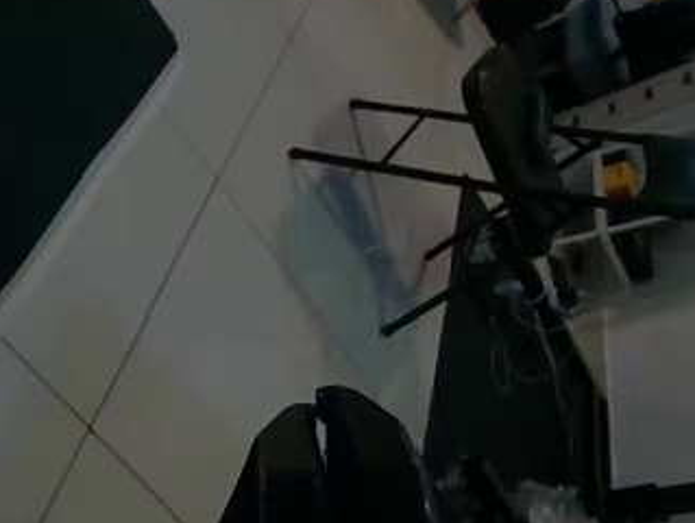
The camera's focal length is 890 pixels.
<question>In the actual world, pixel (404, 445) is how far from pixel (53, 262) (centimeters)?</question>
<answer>Approximately 111.4 centimeters.</answer>
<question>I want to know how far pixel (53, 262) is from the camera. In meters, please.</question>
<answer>1.131 meters, roughly.</answer>
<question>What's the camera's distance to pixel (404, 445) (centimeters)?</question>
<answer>8.9 centimeters.</answer>
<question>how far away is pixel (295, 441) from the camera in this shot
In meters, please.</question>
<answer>Approximately 0.089 meters.</answer>
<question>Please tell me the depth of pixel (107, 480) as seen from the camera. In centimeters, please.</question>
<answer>Roughly 110.9 centimeters from the viewpoint.</answer>
